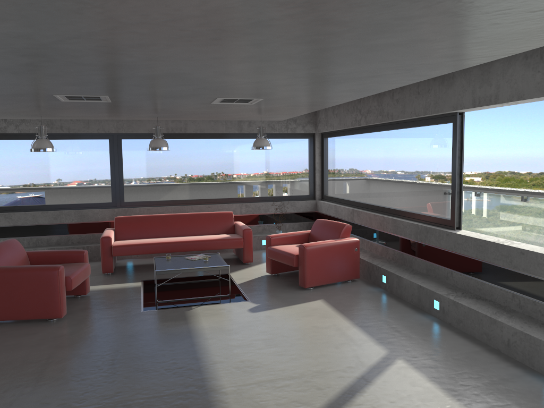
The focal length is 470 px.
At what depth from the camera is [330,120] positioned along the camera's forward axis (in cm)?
954

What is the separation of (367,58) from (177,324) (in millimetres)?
3697

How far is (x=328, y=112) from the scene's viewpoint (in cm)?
966

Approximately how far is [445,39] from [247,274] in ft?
18.3

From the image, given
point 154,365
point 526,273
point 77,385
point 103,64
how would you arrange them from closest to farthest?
point 103,64, point 77,385, point 154,365, point 526,273

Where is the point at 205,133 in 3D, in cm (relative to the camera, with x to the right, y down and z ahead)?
(-138, -147, 981)

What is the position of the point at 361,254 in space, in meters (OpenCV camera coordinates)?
(1.50, 0.84, 7.88)

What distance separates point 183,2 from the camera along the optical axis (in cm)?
217

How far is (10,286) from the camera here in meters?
5.56

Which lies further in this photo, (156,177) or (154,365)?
(156,177)

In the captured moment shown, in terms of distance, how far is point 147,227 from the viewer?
876 cm

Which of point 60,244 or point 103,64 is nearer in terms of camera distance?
point 103,64

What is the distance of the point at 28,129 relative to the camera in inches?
349

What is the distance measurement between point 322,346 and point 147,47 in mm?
3313

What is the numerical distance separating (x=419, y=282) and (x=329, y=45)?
394 cm

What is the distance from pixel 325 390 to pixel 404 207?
4048 mm

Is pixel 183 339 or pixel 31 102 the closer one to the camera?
pixel 183 339

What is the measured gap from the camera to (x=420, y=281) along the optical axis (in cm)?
609

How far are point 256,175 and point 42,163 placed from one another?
4.26 m

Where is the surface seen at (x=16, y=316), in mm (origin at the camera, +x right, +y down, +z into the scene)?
(-3045, 1337, 5608)

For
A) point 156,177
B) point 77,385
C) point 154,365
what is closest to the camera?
point 77,385

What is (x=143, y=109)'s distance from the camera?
6.68 m

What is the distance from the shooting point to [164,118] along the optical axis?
8181mm
